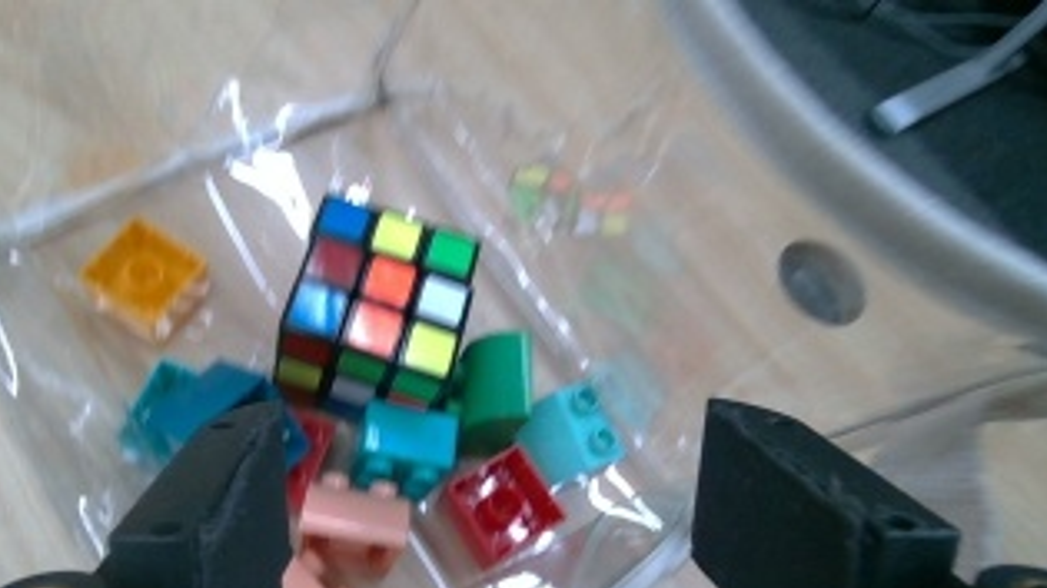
- Give me the width of the colour-tiled puzzle cube at (380, 294), please.
- 0.05 meters
- For this image, determine the depth of the colour-tiled puzzle cube at (380, 294).
- 0.23 meters
